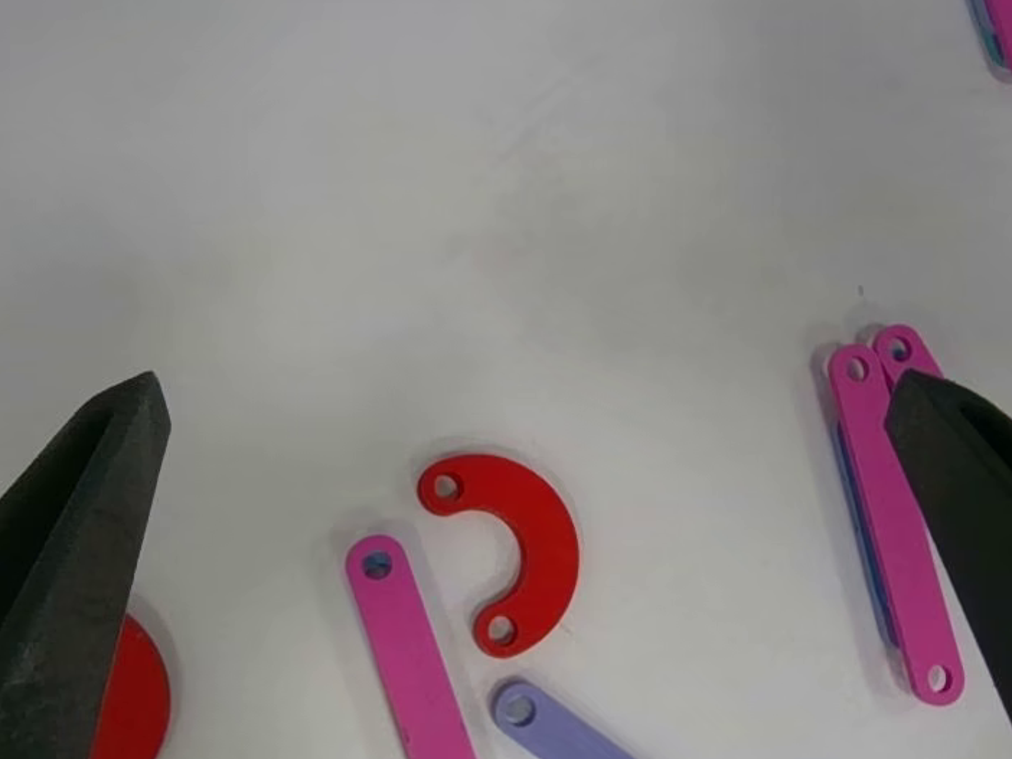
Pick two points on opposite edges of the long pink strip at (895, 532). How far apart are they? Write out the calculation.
Physical size ~ 13.0 cm
Opposite edges: (846, 346), (941, 705)
Apparent size = sqrt((941 - 846)**2 + (705 - 346)**2) = 371 px
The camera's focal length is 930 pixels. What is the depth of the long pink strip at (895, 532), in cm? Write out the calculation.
Distance = focal length * physical size / apparent size = 930 * 13.0 / 371 = 32.6 cm
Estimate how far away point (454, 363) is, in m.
0.321
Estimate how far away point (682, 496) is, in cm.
32.7
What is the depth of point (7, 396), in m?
0.297
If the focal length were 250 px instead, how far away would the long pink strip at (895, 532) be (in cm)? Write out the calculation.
Distance = focal length * physical size / apparent size = 250 * 13.0 / 371 = 8.8 cm
